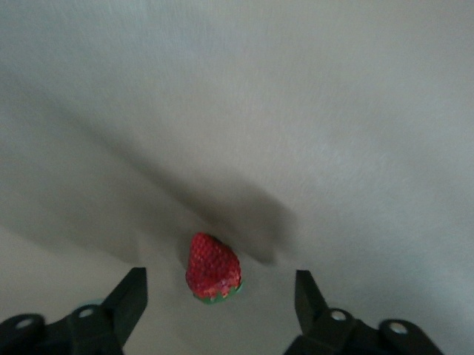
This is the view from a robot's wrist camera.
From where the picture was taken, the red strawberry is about 15.4cm away.
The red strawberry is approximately 2.9cm in width.
